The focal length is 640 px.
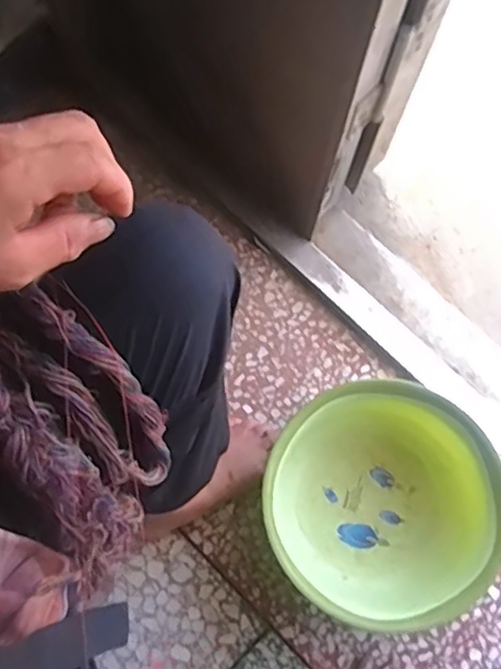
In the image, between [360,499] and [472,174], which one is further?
[472,174]

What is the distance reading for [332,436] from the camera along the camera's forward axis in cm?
81.5

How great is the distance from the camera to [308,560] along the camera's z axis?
2.537 feet

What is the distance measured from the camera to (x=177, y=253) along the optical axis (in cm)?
45.2

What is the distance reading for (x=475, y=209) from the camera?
3.127 ft

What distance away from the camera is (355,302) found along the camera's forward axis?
87.6cm

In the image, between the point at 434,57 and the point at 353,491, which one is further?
the point at 434,57

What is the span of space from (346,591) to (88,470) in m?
0.47

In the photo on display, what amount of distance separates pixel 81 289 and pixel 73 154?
16.8cm

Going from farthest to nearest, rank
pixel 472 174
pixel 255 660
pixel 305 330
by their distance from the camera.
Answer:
pixel 472 174 → pixel 305 330 → pixel 255 660

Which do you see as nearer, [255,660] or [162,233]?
[162,233]

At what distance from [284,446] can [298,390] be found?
128 millimetres

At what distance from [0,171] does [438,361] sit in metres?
0.69

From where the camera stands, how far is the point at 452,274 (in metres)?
0.92

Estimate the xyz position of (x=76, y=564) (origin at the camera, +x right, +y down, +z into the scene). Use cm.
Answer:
(-11.3, 15.0, 40.4)

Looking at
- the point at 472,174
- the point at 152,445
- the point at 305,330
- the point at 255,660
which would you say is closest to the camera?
the point at 152,445

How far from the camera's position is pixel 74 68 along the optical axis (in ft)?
2.93

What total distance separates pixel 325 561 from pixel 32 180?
2.055ft

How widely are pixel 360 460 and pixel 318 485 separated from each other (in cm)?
6.3

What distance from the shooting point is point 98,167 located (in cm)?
30.5

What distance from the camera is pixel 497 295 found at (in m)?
0.91

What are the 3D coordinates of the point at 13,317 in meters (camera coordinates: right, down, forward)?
(-0.149, -0.011, 0.396)

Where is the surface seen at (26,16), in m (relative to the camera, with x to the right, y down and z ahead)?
(-0.290, -0.409, 0.841)
